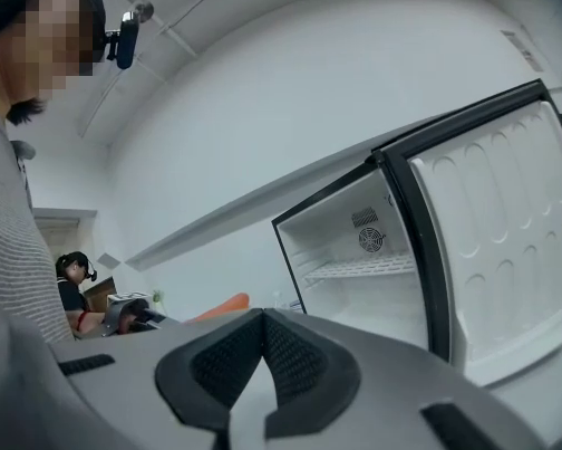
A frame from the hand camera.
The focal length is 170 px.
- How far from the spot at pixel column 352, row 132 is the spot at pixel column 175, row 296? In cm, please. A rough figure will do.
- Approx. 176 centimeters
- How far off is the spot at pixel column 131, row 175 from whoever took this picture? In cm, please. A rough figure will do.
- Approx. 120 centimeters
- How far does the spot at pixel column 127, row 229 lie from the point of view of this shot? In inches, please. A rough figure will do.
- Approx. 48 inches
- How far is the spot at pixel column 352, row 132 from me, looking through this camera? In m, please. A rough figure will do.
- Approx. 0.78 meters
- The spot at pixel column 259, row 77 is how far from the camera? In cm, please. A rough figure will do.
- Approx. 88 centimeters
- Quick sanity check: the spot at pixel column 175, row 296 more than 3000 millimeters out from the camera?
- No
